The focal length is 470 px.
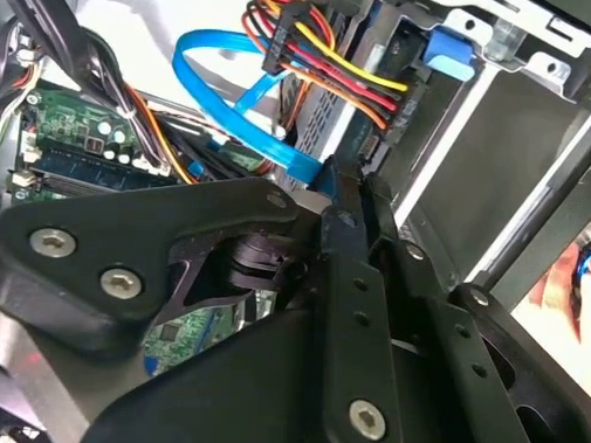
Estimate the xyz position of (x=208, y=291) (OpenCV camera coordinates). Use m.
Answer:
(-0.019, 0.016, 0.105)

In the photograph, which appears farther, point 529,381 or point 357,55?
point 357,55

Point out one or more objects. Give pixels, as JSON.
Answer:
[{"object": "blue flat wire", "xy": [231, 69]}]

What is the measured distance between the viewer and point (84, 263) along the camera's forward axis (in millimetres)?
71

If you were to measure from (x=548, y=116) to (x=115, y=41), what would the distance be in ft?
0.82

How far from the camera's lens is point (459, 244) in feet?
0.79

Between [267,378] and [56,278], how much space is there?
0.03m

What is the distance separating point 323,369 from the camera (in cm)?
6.8

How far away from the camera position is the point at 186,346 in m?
0.42

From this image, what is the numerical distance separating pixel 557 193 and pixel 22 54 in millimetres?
262

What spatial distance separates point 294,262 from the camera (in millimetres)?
114

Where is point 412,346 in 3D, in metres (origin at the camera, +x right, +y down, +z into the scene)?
(0.023, 0.025, 0.092)

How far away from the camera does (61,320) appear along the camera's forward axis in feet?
0.22

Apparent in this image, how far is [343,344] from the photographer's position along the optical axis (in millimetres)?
73

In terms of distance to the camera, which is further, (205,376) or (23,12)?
(23,12)

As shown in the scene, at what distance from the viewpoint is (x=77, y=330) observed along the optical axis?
0.07 meters

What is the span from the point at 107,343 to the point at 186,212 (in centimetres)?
3.2

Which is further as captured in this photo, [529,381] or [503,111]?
[503,111]
